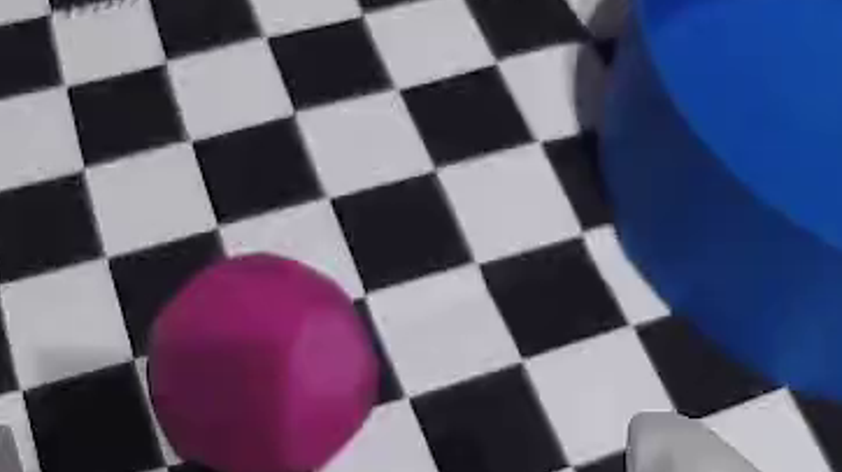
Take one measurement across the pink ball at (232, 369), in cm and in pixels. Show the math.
Physical size: about 3.3 cm
Edges: (150, 369), (377, 369)
Size in the image = 377 - 150 = 227 px
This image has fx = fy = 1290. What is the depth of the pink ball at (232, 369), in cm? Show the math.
Distance = focal length * physical size / size in the image = 1290 * 3.3 / 227 = 18.8 cm
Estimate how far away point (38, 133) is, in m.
0.22
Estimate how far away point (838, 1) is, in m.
0.27
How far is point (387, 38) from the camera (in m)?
0.24
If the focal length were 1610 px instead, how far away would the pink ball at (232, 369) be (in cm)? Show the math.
Distance = focal length * physical size / size in the image = 1610 * 3.3 / 227 = 23.4 cm
